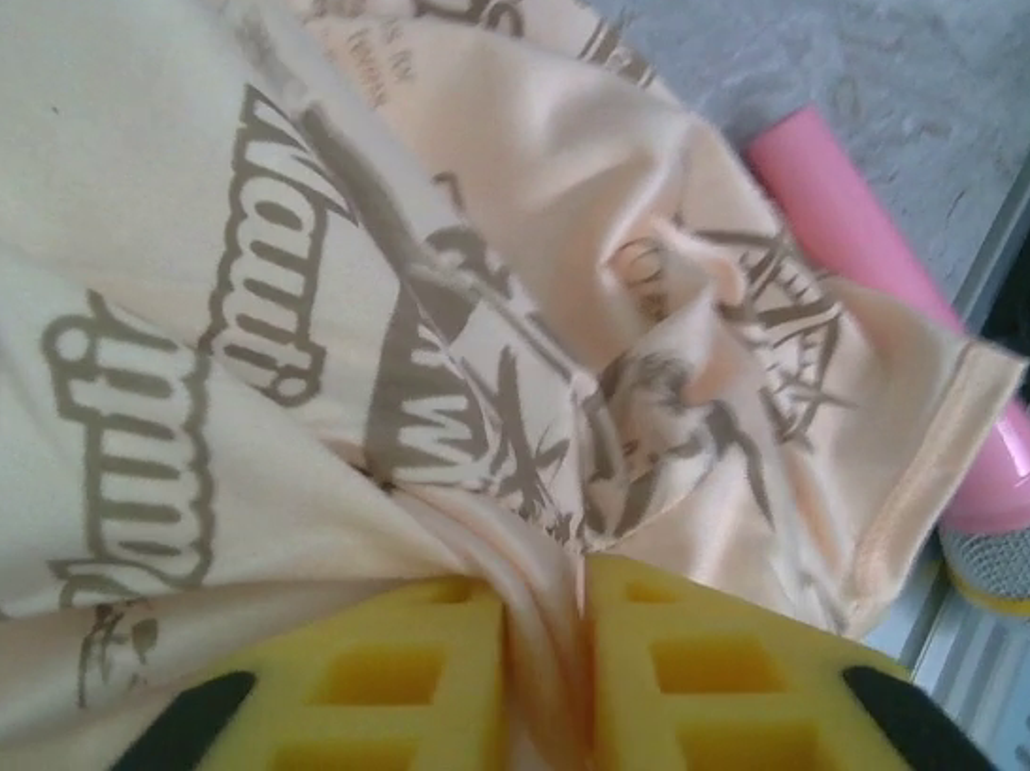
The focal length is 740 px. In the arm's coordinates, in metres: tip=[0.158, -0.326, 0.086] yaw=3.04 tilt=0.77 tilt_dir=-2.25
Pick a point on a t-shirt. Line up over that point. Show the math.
T-shirt: at (544, 206)
Going straight down, the gripper lands at: (388, 539)
Gap right in the picture ≈ 0.018 m
Gap up in the picture ≈ 0.065 m
Picture right, in the arm's axes = (cos(yaw), sin(yaw)) = (cos(3.04), sin(3.04)) = (-0.995, 0.101)
Picture up, in the arm's axes = (-sin(yaw), cos(yaw)) = (-0.101, -0.995)
Move = gap right · picture right + gap up · picture up = 0.018 · (-0.995, 0.101) + 0.065 · (-0.101, -0.995) = (-0.024, -0.063) m
New position = tip + move = (0.158, -0.326) + (-0.024, -0.063) = (0.134, -0.389) m
Length of the move = √((-0.024)² + (-0.063)²) = 0.067 m
Lined up before the move (within 0.02 m)? 0.067 ≥ 0.02, so no
